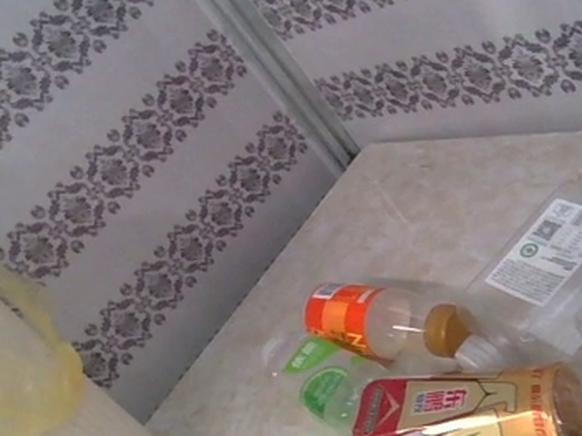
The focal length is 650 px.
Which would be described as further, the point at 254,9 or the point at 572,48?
the point at 254,9

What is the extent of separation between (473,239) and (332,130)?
1.141 ft

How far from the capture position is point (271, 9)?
2.600 feet

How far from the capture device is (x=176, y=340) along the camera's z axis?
2.641ft

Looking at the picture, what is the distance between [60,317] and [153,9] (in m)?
0.368

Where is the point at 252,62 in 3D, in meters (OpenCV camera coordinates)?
(-0.048, -0.197, 0.843)

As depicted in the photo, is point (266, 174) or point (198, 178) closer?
point (198, 178)

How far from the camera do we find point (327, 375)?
49.2cm

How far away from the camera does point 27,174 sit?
0.705m

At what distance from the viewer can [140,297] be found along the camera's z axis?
0.778 metres

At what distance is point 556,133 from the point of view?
2.064ft

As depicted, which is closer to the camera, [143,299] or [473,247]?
[473,247]

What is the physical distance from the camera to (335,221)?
0.778 metres

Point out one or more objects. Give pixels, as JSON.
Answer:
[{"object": "large flat clear bottle", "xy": [579, 261]}]

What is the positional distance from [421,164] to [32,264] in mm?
444

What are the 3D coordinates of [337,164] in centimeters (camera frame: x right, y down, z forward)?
(6.5, -7.3, 91.6)

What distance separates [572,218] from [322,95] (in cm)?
46.7

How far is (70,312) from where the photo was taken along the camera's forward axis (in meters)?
0.734
